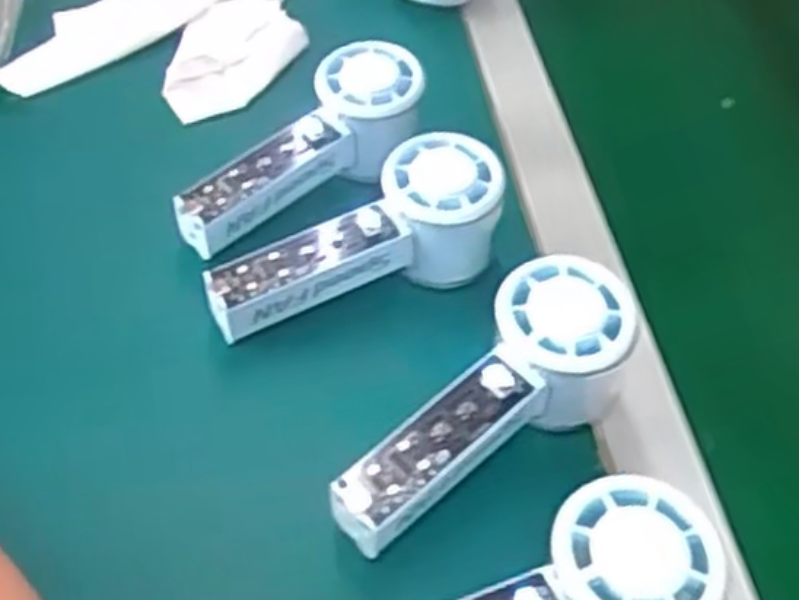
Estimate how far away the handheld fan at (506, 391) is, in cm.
43.6
